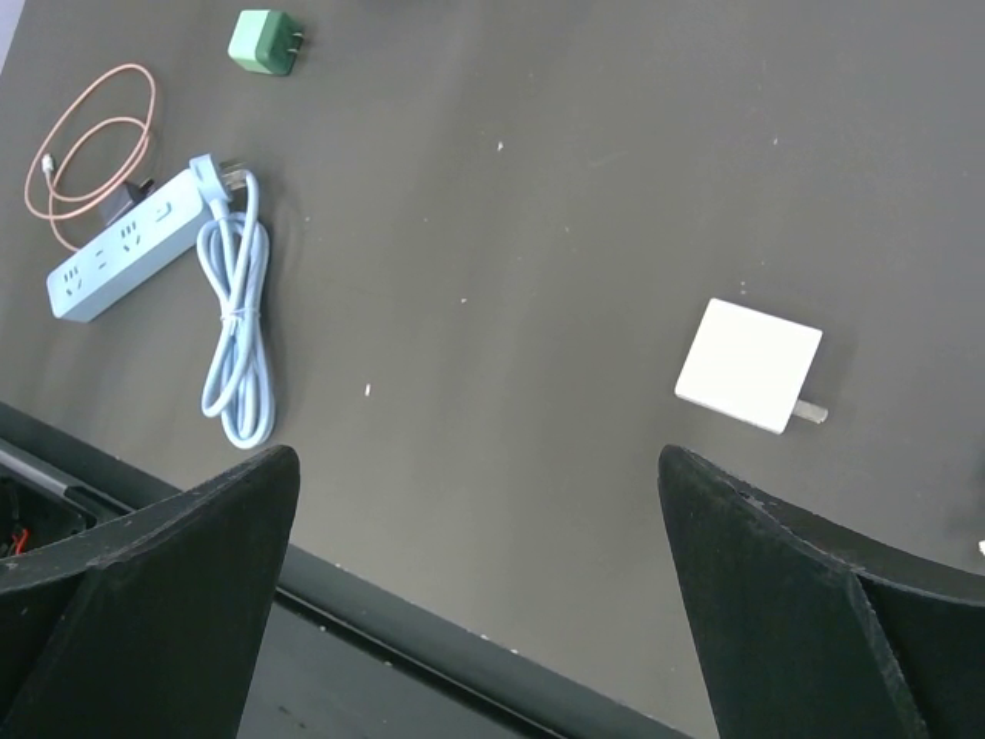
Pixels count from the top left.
Looking at the white power strip at [159, 230], how wide is it? No need to be exact. 49 mm
depth from camera for the green plug cube
No need to be exact. 455 mm
Let me know the depth of the white power strip at [159, 230]. No need to be exact. 465 mm
